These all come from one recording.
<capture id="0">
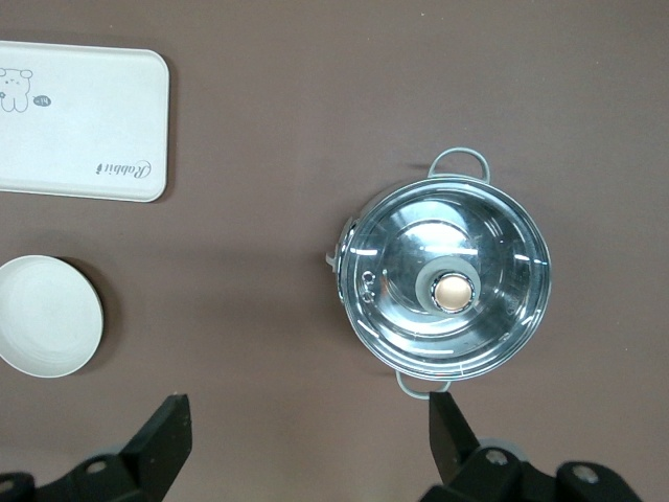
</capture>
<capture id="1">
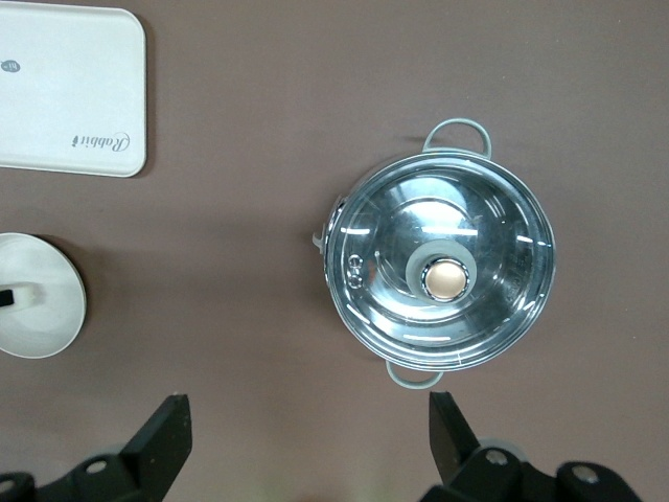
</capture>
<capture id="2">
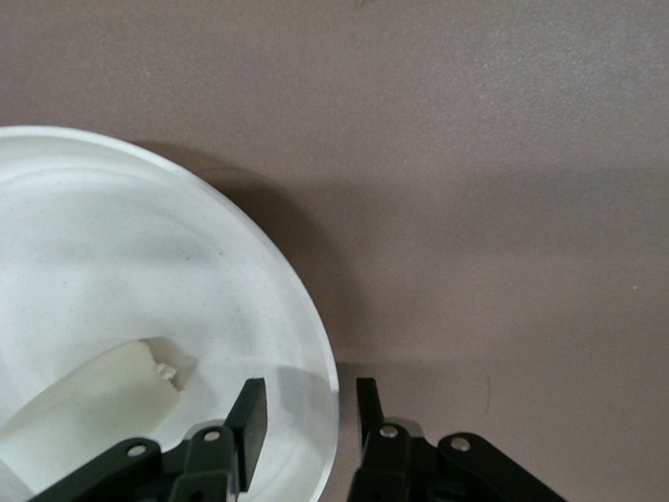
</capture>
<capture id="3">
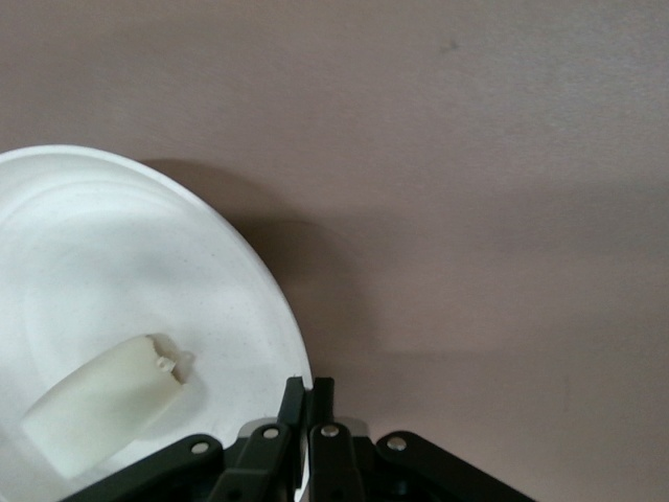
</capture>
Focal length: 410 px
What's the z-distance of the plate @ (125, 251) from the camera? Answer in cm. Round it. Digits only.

17

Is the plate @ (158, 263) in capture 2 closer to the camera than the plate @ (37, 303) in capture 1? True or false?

True.

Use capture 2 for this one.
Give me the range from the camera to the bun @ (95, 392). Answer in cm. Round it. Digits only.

15

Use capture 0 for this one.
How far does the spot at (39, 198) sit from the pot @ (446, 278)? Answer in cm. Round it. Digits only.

63

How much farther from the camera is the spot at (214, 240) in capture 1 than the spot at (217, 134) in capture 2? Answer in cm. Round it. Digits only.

44

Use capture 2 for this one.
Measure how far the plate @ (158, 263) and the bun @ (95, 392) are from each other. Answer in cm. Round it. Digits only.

5

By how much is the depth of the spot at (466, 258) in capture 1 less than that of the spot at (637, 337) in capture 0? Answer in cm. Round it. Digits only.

20

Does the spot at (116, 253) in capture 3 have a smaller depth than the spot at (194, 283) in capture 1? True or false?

True.

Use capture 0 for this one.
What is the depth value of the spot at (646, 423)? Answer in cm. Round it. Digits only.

61

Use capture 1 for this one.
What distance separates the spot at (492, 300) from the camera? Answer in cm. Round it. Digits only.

49

